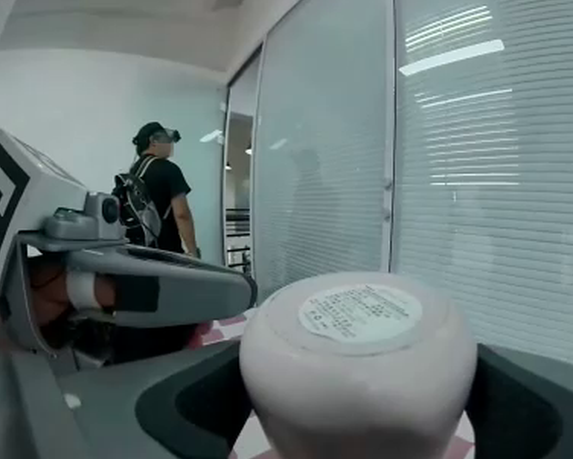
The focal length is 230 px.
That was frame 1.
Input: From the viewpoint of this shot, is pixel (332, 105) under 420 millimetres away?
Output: No
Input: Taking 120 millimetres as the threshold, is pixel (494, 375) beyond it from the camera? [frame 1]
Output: No
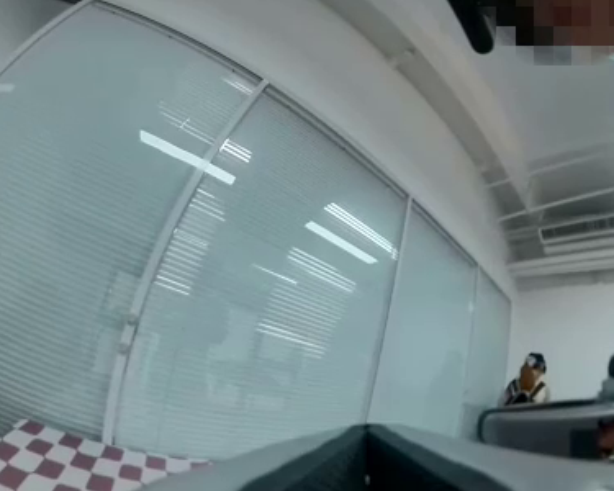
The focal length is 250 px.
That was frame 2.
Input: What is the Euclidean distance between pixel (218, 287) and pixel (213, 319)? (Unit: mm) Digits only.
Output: 121
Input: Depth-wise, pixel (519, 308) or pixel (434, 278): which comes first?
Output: pixel (434, 278)
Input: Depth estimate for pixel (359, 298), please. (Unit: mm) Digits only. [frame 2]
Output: 1195
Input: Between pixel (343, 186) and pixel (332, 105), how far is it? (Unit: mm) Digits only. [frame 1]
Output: 355
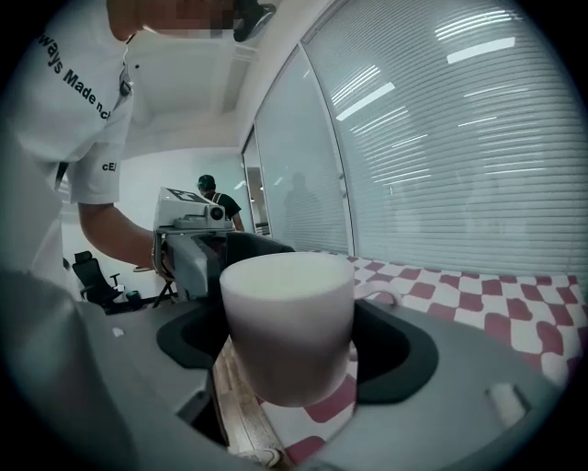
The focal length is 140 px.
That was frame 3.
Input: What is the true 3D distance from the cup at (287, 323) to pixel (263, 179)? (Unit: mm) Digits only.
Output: 1697
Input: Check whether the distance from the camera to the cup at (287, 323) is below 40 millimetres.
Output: No
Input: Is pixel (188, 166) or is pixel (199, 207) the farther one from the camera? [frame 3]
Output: pixel (188, 166)
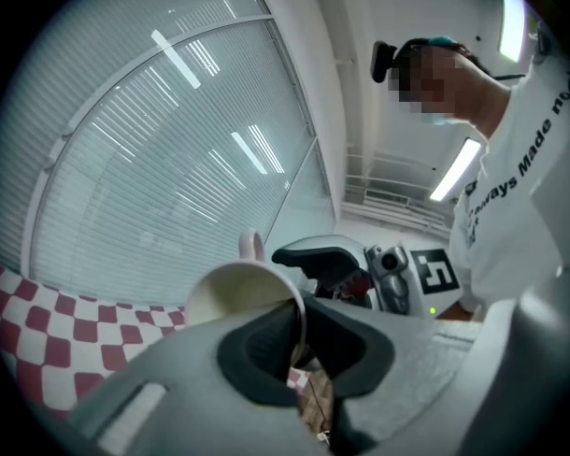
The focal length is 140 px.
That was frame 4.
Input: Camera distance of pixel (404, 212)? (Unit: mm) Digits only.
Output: 2307
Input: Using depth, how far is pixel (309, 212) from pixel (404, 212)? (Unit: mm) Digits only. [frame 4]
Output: 2238
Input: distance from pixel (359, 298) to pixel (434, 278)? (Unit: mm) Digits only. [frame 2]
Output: 718
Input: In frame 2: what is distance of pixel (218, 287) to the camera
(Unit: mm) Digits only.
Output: 908
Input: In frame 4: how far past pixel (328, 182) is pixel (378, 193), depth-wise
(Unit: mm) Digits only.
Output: 545
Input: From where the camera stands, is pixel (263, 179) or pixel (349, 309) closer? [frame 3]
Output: pixel (349, 309)
